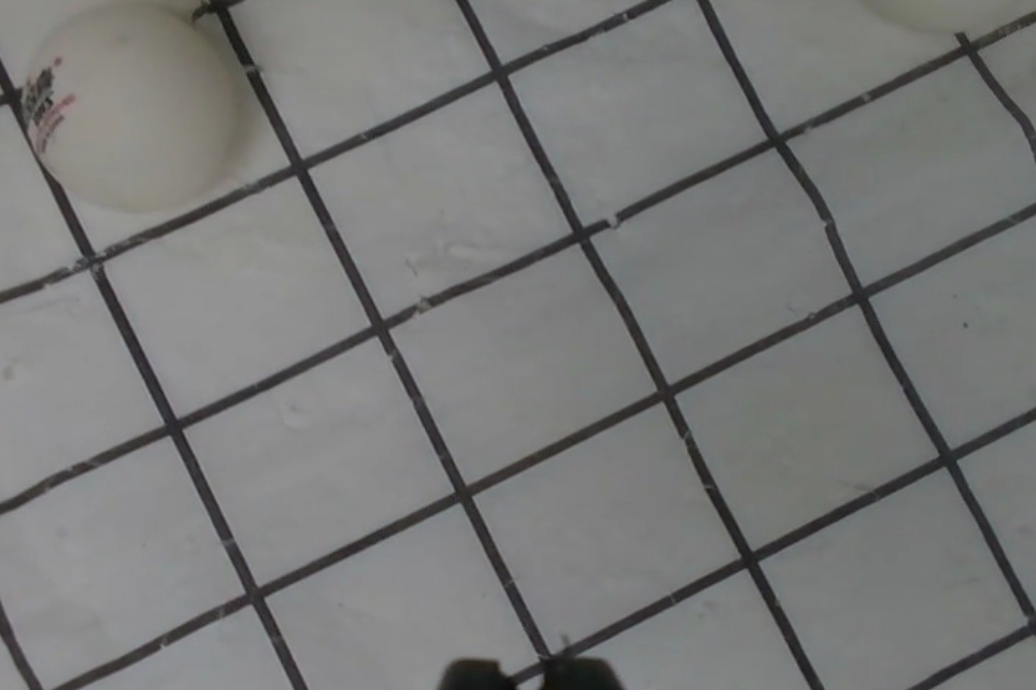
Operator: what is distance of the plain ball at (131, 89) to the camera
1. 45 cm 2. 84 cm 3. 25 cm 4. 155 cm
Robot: 3
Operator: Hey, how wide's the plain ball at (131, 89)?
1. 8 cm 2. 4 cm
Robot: 2
